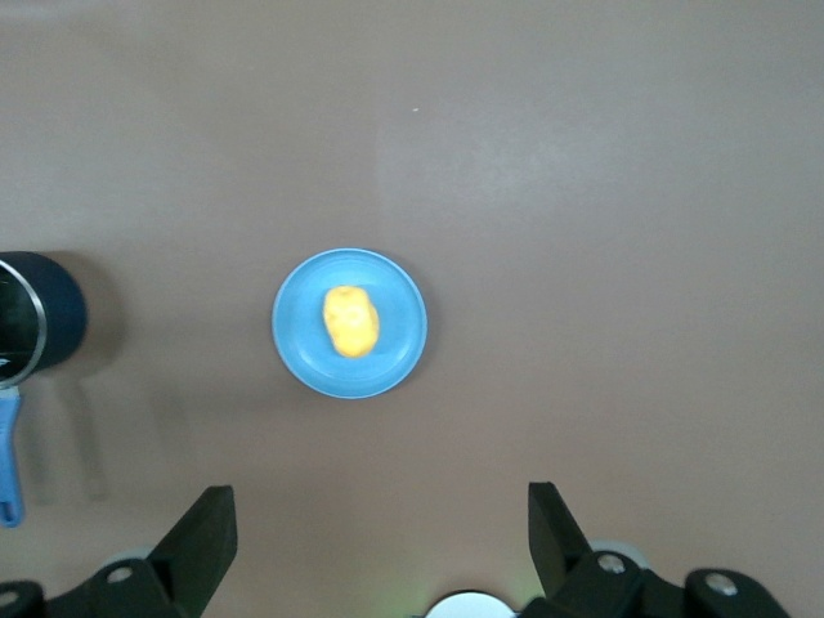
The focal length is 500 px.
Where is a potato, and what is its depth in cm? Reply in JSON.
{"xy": [348, 321], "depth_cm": 59.2}
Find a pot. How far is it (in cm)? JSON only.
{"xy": [39, 321], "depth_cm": 57.7}
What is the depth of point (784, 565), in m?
0.704
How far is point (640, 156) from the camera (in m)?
0.615
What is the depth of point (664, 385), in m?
0.664
